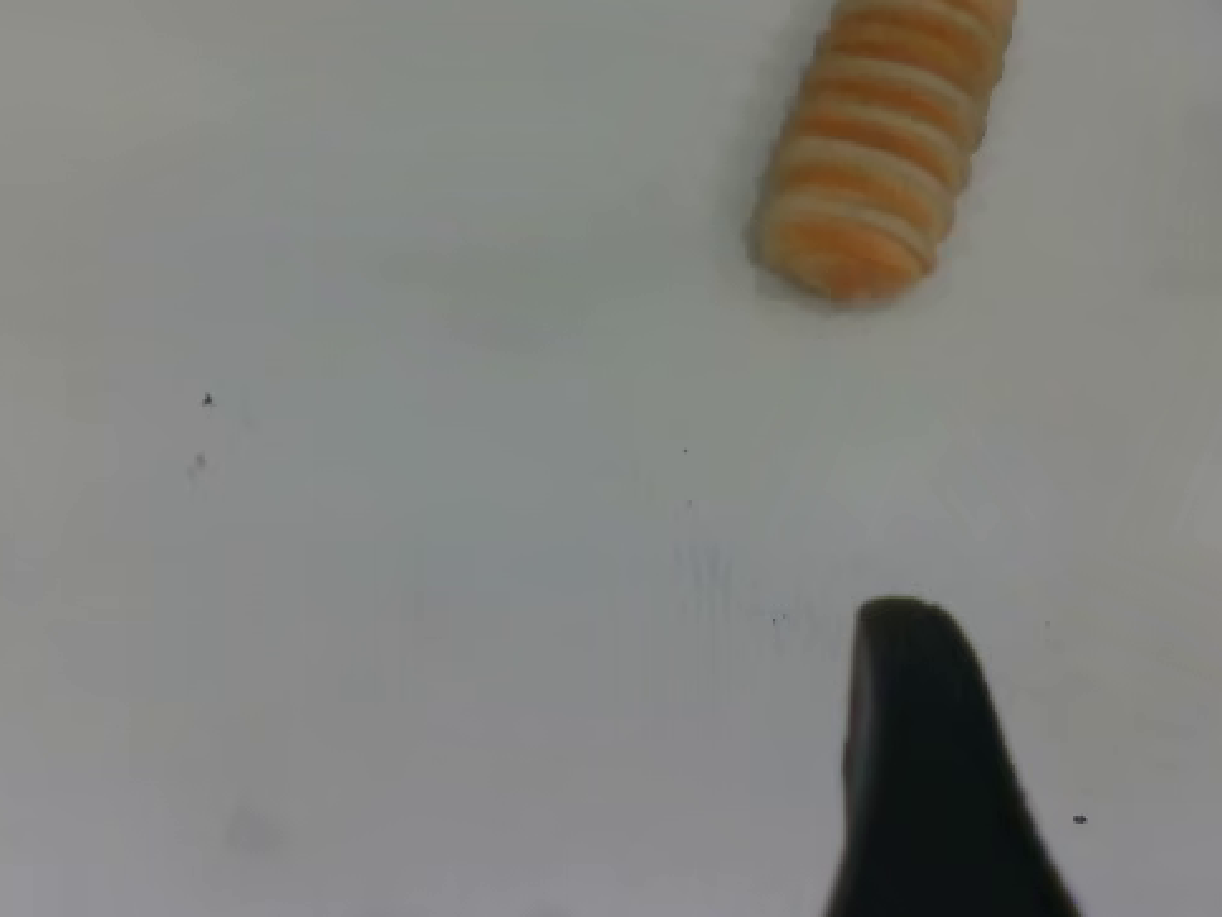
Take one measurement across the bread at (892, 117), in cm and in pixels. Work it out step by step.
True size ~ 6.3 cm
Edges: (802, 81), (975, 151)
Size in the image = sqrt((975 - 802)**2 + (151 - 81)**2) = 187 px
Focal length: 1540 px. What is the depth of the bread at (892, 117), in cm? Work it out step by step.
Distance = focal length * true size / size in the image = 1540 * 6.3 / 187 = 51.9 cm
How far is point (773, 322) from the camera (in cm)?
52.4
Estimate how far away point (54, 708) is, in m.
0.453
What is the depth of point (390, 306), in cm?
51.1
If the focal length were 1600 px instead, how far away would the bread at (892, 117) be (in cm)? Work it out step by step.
Distance = focal length * true size / size in the image = 1600 * 6.3 / 187 = 53.9 cm
